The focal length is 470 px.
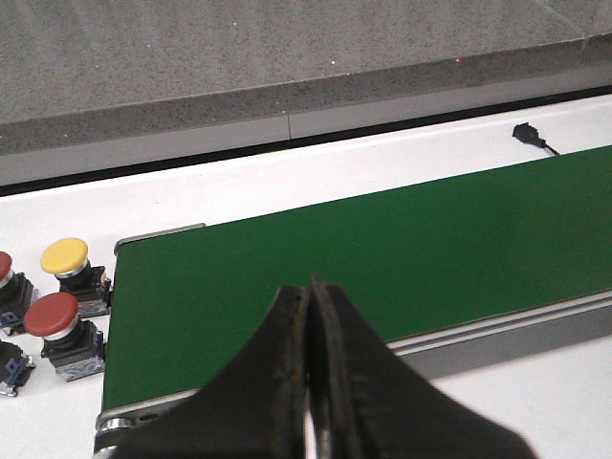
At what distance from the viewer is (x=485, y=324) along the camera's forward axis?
333 millimetres

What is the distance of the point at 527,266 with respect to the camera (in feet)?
1.19

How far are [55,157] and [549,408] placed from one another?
562mm

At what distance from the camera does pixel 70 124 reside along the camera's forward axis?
1.734 ft

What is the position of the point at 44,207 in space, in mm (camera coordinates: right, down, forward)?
(-308, -1, 555)

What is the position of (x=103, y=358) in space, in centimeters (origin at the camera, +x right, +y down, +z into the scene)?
(-16.9, 12.5, 39.4)

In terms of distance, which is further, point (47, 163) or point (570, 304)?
point (47, 163)

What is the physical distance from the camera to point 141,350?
0.33 meters

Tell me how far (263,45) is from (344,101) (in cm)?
13.7

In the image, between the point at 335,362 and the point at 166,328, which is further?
the point at 166,328

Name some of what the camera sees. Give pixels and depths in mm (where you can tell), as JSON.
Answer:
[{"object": "yellow button", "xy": [68, 264], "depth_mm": 390}, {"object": "black cable plug", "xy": [529, 133]}, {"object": "red button", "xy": [55, 324], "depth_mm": 346}]

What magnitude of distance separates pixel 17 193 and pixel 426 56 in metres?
0.52

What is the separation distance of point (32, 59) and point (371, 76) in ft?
1.45

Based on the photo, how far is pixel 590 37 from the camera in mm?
574

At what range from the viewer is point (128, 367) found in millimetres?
323

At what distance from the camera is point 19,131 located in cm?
52.3

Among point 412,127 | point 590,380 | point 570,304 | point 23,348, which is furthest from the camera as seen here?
point 412,127

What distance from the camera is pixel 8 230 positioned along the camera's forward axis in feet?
1.74
